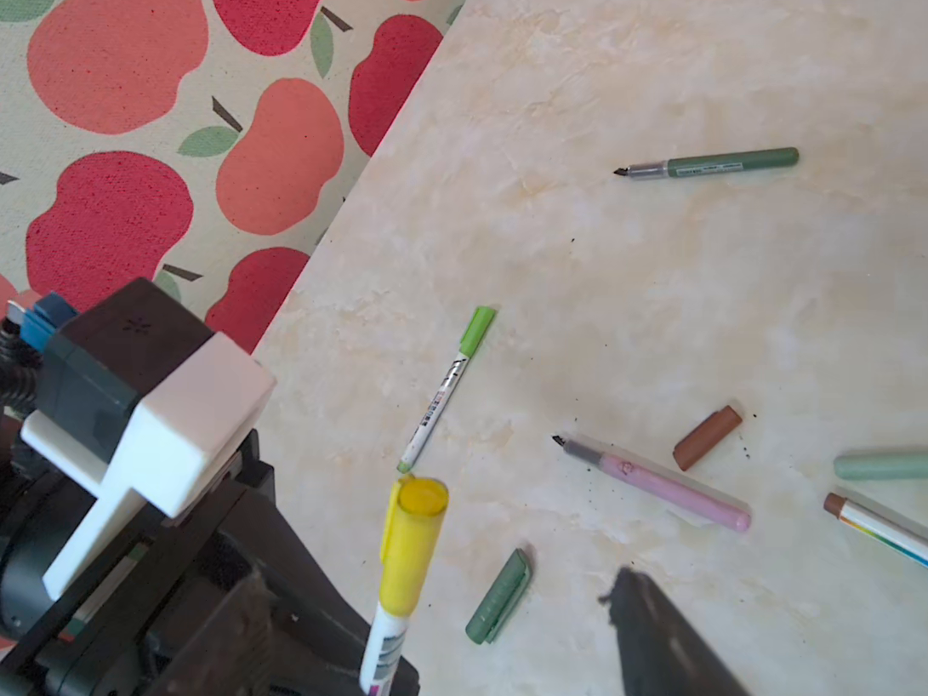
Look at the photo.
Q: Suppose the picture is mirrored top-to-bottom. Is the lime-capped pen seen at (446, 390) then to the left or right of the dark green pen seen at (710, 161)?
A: Left
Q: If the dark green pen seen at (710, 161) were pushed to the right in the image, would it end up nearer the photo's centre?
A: No
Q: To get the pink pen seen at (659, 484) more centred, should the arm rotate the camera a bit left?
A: No
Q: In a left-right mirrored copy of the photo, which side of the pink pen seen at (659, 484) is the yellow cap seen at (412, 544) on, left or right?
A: Right
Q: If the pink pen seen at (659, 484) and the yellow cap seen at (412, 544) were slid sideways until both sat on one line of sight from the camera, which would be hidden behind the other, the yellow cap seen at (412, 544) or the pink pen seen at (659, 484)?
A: The pink pen
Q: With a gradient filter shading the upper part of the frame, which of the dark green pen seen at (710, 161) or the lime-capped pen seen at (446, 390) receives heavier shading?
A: The dark green pen
